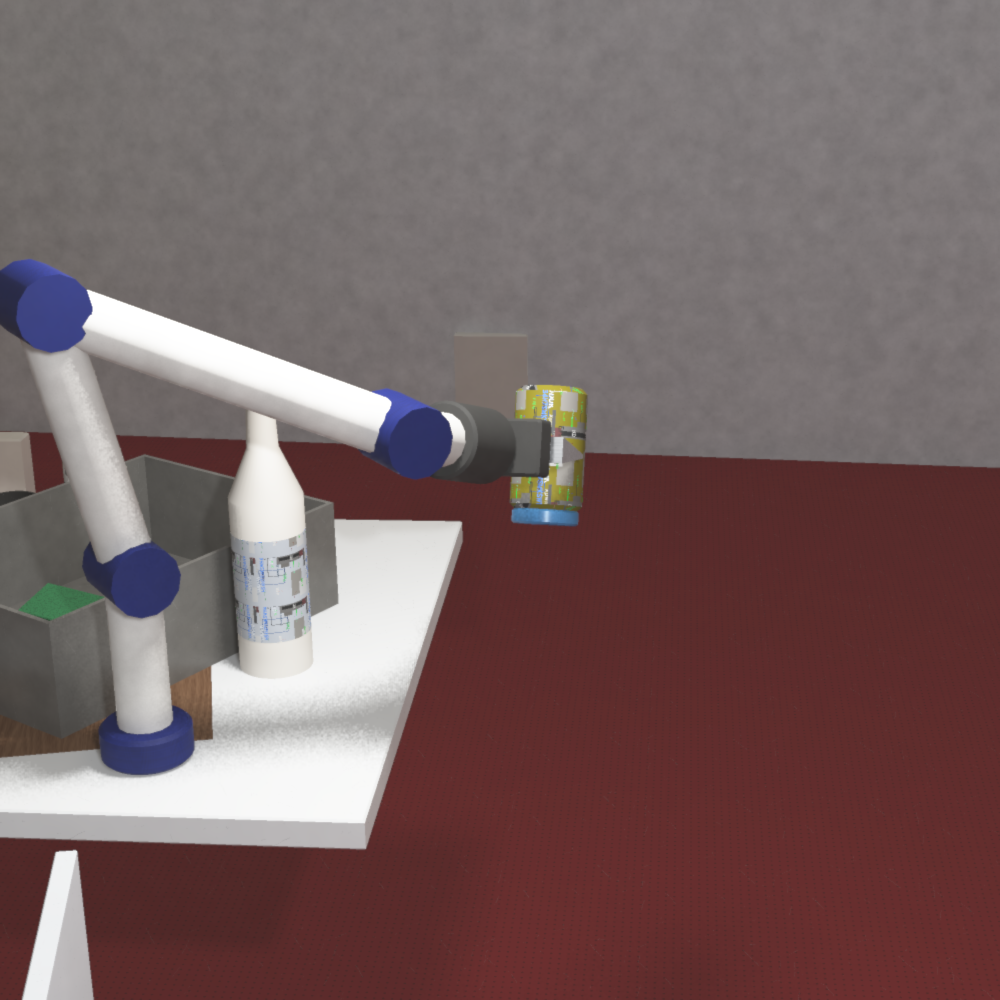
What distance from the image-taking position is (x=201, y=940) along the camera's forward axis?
2.950 meters

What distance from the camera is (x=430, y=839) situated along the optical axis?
127.08 inches

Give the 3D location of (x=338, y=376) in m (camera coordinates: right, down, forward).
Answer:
(-0.450, -0.344, 5.228)

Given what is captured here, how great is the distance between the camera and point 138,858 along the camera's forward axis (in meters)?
3.188

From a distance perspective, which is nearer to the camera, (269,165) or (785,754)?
(785,754)

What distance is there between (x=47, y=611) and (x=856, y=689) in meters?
2.191

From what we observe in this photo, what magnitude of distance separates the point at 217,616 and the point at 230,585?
35 mm

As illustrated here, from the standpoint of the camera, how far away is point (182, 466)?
218.5cm

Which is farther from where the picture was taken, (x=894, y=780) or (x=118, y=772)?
(x=894, y=780)

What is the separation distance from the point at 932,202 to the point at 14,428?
8.739ft

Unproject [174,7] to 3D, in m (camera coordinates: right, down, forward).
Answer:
(-0.860, -1.301, 4.953)

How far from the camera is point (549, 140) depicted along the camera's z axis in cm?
490.0

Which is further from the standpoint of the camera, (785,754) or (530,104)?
(530,104)

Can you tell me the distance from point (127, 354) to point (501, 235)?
348.3cm

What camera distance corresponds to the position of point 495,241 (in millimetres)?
5018

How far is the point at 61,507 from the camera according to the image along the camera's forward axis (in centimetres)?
213.4

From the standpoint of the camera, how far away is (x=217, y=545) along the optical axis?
2188 millimetres
